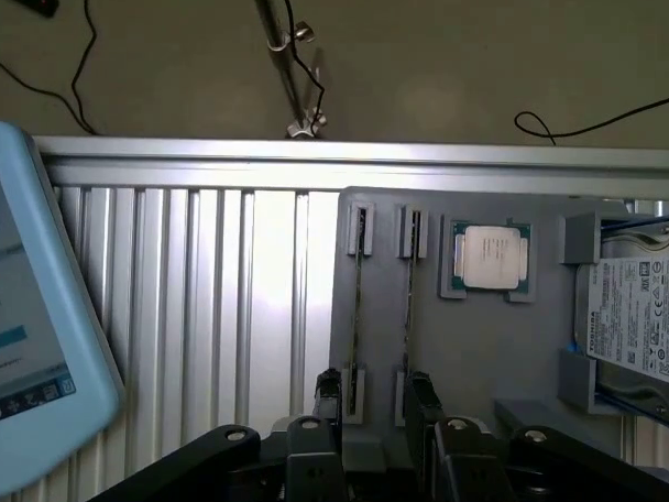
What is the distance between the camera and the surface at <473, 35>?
roughly 1146 mm
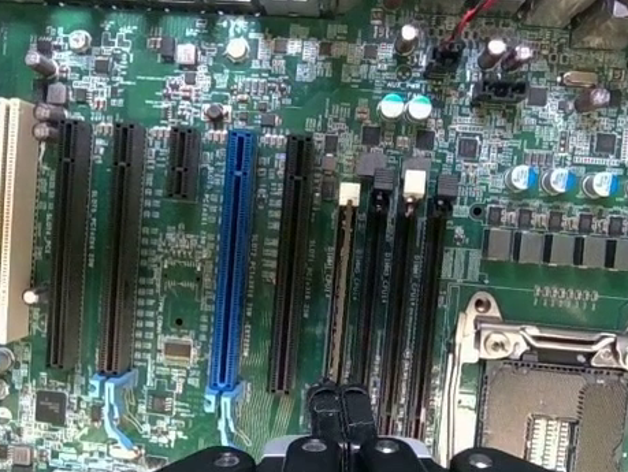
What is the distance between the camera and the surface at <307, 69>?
roughly 190 mm
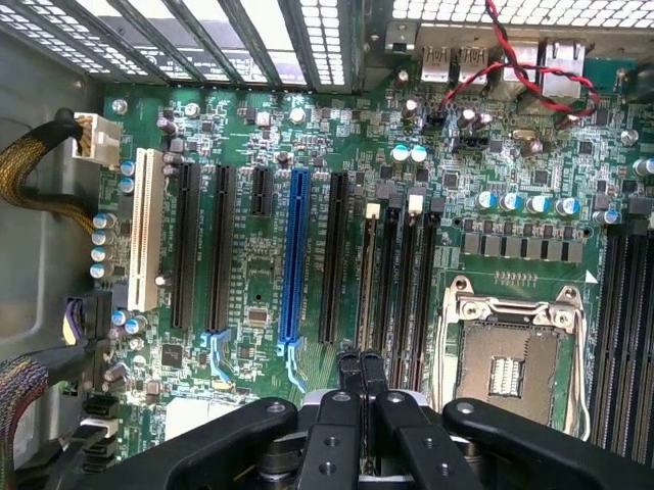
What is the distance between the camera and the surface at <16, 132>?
roughly 179 mm
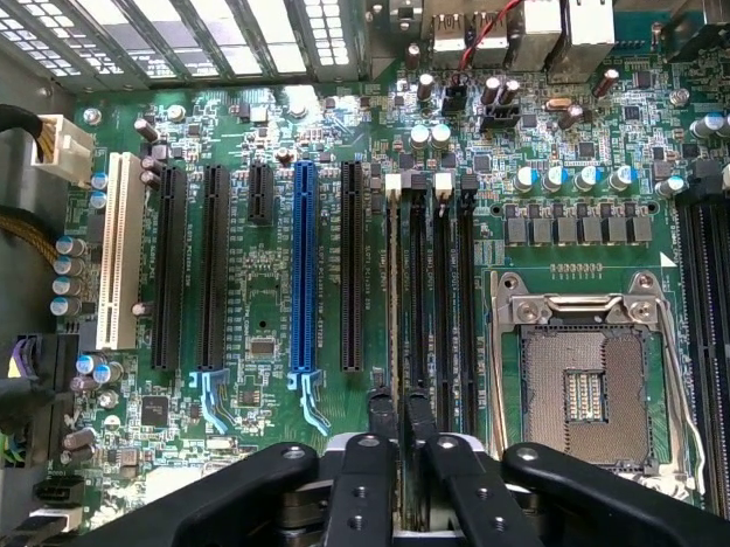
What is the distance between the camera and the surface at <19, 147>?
roughly 195 mm
